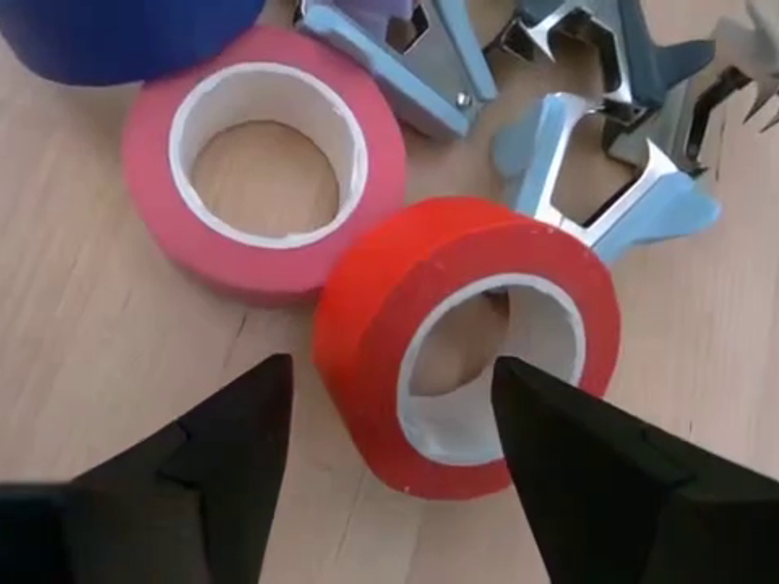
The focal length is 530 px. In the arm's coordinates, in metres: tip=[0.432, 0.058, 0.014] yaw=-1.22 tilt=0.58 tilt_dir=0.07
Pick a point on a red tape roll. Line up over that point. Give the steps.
Red tape roll: pixel (281, 80)
Spot straight below the gripper: (401, 382)
Offset right in the image ≈ -0.027 m
Offset up in the image ≈ 0.068 m
Image right, in the arm's axes = (cos(yaw), sin(yaw)) = (cos(-1.22), sin(-1.22)) = (0.344, -0.939)
Image up, in the arm's axes = (-sin(yaw), cos(yaw)) = (0.939, 0.344)
Move = offset right × image right + offset up × image up = -0.027 × (0.344, -0.939) + 0.068 × (0.939, 0.344) = (0.055, 0.049) m
New position = tip + move = (0.432, 0.058) + (0.055, 0.049) = (0.487, 0.107) m
Length of the move = √(0.055² + 0.049²) = 0.074 m
Lined up before the move (within 0.02 m)? 0.074 ≥ 0.02, so no
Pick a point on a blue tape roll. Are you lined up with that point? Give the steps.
Blue tape roll: pixel (83, 41)
Spot straight below the gripper: (401, 382)
Offset right in the image ≈ -0.066 m
Offset up in the image ≈ 0.065 m
Image right, in the arm's axes = (cos(yaw), sin(yaw)) = (cos(-1.22), sin(-1.22)) = (0.344, -0.939)
Image up, in the arm's axes = (-sin(yaw), cos(yaw)) = (0.939, 0.344)
Move = offset right × image right + offset up × image up = -0.066 × (0.344, -0.939) + 0.065 × (0.939, 0.344) = (0.038, 0.084) m
New position = tip + move = (0.432, 0.058) + (0.038, 0.084) = (0.470, 0.142) m
Length of the move = √(0.038² + 0.084²) = 0.092 m
Lined up (within 0.02 m)? 0.092 ≥ 0.02, so no
